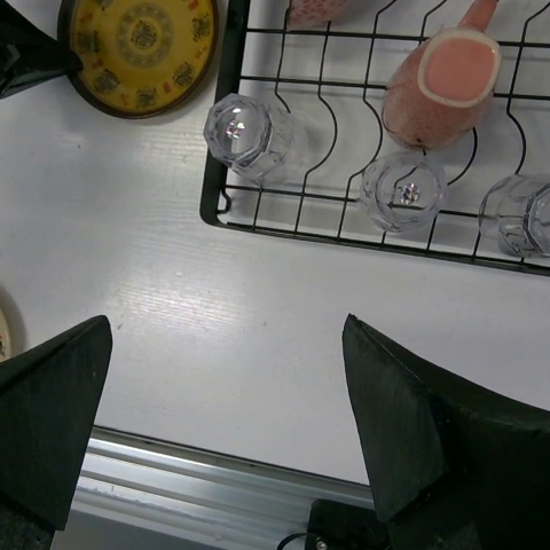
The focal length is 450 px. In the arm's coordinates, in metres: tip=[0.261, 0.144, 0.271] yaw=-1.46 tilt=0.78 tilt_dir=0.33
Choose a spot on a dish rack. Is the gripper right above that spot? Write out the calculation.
Dish rack: at (327, 73)
Going straight down, the gripper lands at: (301, 259)
Error right in the image ≈ 0.021 m
Error up in the image ≈ 0.153 m
Image right, in the arm's axes = (cos(yaw), sin(yaw)) = (cos(-1.46), sin(-1.46)) = (0.111, -0.994)
Image up, in the arm's axes = (-sin(yaw), cos(yaw)) = (0.994, 0.111)
Move = error right × image right + error up × image up = 0.021 × (0.111, -0.994) + 0.153 × (0.994, 0.111) = (0.154, -0.004) m
Goal = tip + move = (0.261, 0.144) + (0.154, -0.004) = (0.415, 0.140) m
Distance to move = √(0.154² + (-0.004)²) = 0.154 m
Lined up (within 0.02 m)? 0.154 ≥ 0.02, so no
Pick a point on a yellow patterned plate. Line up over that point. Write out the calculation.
Yellow patterned plate: at (146, 50)
Going straight down, the gripper lands at: (301, 259)
Error right in the image ≈ -0.141 m
Error up in the image ≈ 0.188 m
Image right, in the arm's axes = (cos(yaw), sin(yaw)) = (cos(-1.46), sin(-1.46)) = (0.111, -0.994)
Image up, in the arm's axes = (-sin(yaw), cos(yaw)) = (0.994, 0.111)
Move = error right × image right + error up × image up = -0.141 × (0.111, -0.994) + 0.188 × (0.994, 0.111) = (0.171, 0.161) m
Goal = tip + move = (0.261, 0.144) + (0.171, 0.161) = (0.432, 0.305) m
Distance to move = √(0.171² + 0.161²) = 0.235 m
Lined up before the move (within 0.02 m)? 0.235 ≥ 0.02, so no
